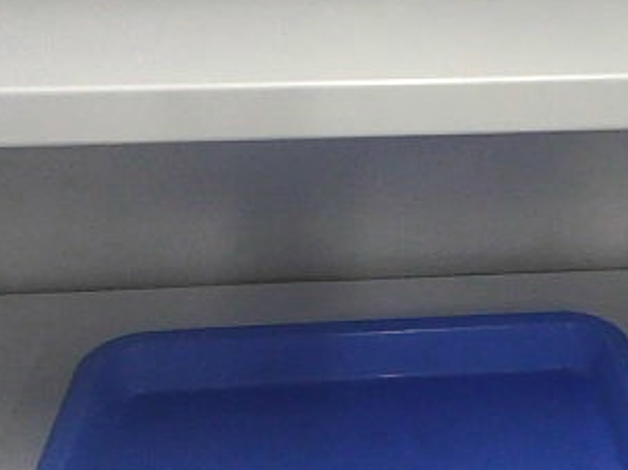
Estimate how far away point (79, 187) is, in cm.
72.0
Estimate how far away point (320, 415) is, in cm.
60.7
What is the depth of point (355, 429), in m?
0.599
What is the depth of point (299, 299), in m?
0.727
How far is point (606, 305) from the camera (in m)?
0.722
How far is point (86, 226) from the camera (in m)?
0.731
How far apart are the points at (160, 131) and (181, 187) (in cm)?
41.6
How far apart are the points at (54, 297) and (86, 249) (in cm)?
4.0
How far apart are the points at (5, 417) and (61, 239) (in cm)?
16.3
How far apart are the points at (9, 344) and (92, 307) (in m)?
0.062
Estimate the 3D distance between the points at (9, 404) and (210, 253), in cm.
18.0
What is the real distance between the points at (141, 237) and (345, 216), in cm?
14.7
